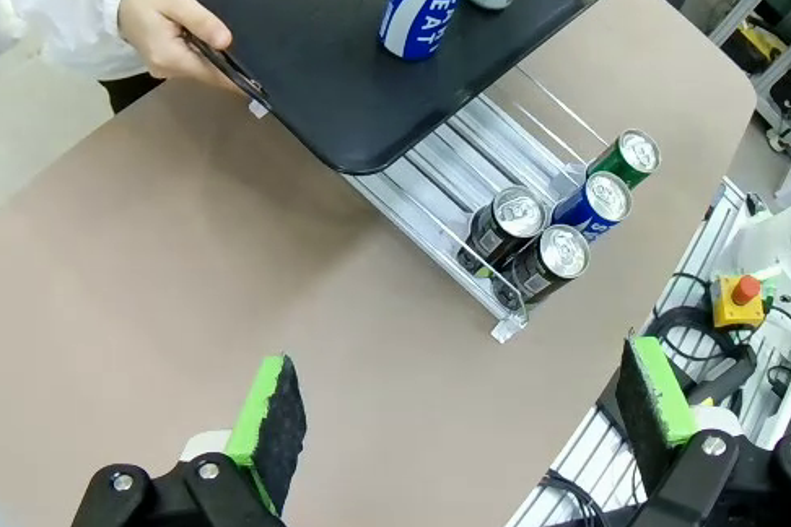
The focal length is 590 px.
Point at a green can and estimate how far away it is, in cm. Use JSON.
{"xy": [633, 156], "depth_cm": 56.7}
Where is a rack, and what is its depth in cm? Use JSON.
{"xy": [515, 134], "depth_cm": 71.4}
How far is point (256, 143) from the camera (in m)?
0.626
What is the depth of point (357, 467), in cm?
51.0
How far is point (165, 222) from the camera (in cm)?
56.2
